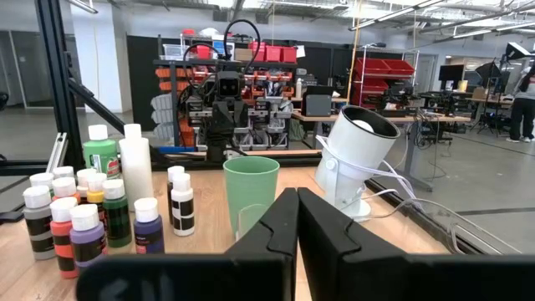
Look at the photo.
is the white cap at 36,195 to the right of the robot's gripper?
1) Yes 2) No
2)
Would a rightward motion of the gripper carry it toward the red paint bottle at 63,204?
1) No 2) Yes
1)
